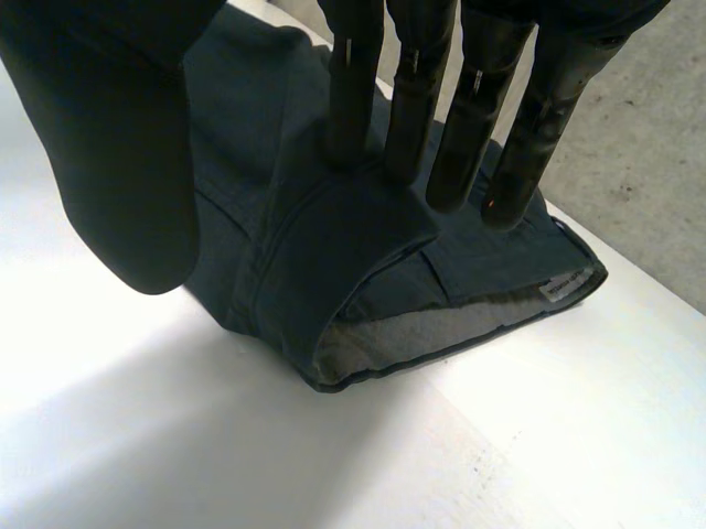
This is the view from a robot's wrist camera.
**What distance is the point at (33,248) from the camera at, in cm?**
18.0 cm

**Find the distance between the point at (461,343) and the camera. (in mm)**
255 mm

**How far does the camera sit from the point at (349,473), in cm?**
16.5 cm

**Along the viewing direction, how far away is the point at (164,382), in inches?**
6.3 in

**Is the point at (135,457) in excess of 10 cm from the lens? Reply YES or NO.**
YES

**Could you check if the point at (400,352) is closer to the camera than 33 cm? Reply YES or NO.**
YES

